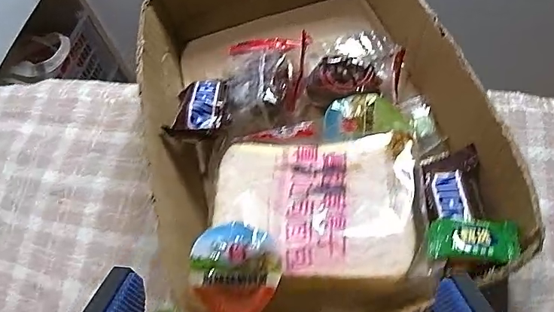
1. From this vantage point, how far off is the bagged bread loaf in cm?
22.5 centimetres
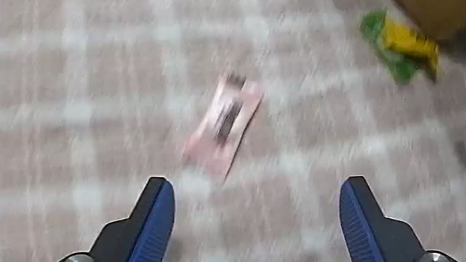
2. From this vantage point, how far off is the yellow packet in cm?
23.2 centimetres
